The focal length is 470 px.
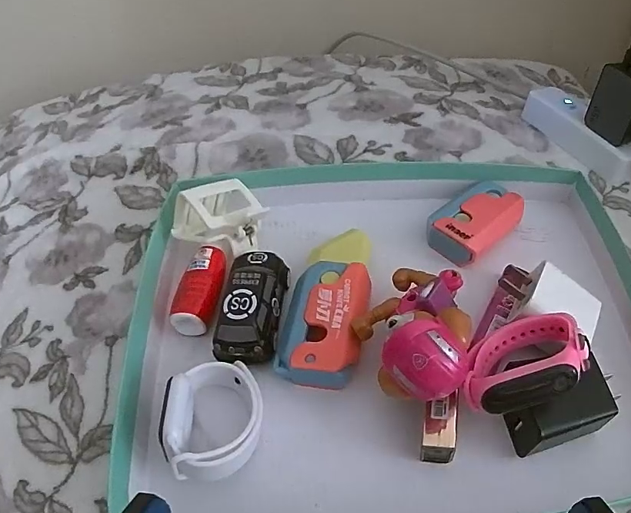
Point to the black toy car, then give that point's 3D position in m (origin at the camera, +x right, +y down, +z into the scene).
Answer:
(252, 317), at (-0.032, 0.030, 0.236)

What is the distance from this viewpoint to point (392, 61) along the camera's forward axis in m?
0.495

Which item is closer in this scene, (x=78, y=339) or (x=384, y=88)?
(x=78, y=339)

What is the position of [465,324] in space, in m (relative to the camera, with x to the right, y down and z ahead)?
(0.065, 0.029, 0.197)

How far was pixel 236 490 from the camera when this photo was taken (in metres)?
0.204

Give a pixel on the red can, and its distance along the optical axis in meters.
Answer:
(198,286), 0.263 meters

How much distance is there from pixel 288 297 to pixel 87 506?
164 mm

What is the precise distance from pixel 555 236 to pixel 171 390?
0.265 meters

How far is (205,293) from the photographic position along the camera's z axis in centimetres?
26.1

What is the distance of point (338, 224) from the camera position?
31.8 cm

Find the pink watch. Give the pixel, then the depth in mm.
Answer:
(525, 367), 185 mm

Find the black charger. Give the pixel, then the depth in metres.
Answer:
[560, 424], 0.183 metres

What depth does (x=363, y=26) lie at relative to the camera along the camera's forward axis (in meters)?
0.520

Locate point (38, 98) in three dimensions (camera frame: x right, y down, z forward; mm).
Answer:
(-384, -238, 556)

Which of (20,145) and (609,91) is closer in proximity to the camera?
(609,91)

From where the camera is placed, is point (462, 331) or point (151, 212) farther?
point (151, 212)

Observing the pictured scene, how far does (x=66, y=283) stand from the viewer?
1.016 ft

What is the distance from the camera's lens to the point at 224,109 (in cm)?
43.8

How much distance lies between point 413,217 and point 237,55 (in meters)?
0.357

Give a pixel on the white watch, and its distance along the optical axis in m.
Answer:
(210,421), 0.229 m

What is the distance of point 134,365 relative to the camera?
23.2cm

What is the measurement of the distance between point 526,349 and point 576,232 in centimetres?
13.3
